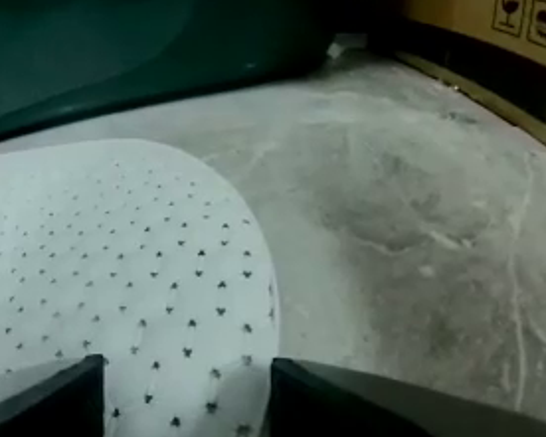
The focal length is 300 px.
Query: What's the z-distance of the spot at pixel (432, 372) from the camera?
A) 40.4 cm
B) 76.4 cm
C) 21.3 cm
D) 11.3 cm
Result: D
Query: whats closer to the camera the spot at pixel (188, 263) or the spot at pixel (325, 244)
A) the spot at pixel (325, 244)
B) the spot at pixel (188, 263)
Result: B
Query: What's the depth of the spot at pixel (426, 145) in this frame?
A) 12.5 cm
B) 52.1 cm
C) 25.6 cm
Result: C
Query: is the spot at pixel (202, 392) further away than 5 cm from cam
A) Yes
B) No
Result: A
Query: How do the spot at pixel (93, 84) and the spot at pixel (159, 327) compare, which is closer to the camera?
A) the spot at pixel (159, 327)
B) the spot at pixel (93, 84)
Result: A
